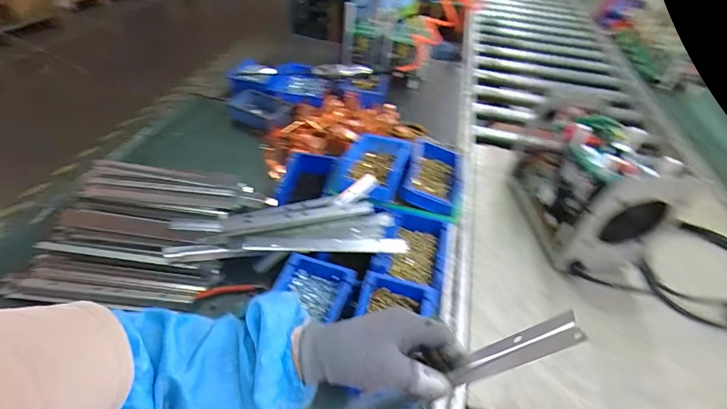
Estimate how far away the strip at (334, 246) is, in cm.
60.0
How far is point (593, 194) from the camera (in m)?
0.664
